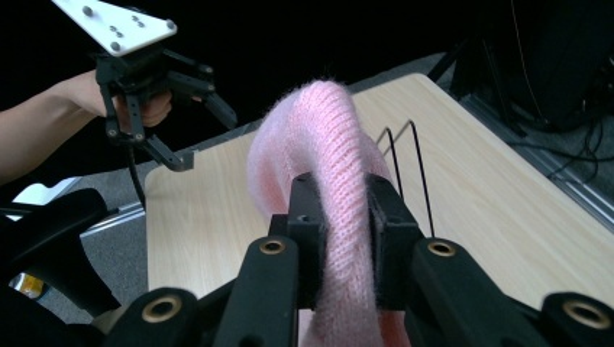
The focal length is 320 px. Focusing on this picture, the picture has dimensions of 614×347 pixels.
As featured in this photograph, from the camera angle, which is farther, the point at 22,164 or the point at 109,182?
the point at 109,182

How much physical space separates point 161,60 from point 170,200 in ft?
0.959

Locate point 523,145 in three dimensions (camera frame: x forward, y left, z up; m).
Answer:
(1.331, -0.924, 0.119)

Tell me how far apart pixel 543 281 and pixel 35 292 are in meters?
1.579

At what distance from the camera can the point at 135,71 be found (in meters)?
0.294

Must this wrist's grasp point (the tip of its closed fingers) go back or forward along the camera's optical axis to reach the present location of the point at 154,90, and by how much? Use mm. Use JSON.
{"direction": "forward", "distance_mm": 212}

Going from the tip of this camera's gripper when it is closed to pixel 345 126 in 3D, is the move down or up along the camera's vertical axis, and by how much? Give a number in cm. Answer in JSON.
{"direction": "up", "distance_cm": 2.0}

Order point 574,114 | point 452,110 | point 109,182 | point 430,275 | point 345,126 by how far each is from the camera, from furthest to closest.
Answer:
1. point 109,182
2. point 574,114
3. point 452,110
4. point 345,126
5. point 430,275

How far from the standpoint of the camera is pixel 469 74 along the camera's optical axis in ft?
4.850

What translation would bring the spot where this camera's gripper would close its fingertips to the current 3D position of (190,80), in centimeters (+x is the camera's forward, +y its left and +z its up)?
(22.0, 13.2, 10.5)

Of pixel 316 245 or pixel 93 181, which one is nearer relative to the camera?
pixel 316 245

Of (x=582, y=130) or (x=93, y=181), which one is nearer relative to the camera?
(x=582, y=130)

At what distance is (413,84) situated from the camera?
64.5 cm

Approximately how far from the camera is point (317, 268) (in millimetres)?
82

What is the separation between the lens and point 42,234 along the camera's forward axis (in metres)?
0.475

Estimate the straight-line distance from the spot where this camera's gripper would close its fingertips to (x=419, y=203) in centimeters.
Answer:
39.4

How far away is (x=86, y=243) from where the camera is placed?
51.70 inches

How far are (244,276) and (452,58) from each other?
159.1 centimetres

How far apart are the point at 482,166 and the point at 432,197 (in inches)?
4.02

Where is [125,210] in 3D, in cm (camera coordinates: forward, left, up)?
(138.4, 80.1, -16.4)

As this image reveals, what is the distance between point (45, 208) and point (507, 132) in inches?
62.96

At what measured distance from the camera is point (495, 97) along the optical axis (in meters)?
1.416

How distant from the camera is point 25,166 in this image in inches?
15.77

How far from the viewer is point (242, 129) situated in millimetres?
1362

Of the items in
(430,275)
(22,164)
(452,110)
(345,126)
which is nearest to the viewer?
(430,275)

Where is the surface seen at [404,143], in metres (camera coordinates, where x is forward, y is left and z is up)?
(0.548, -0.171, 0.051)

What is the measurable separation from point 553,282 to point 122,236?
1428mm
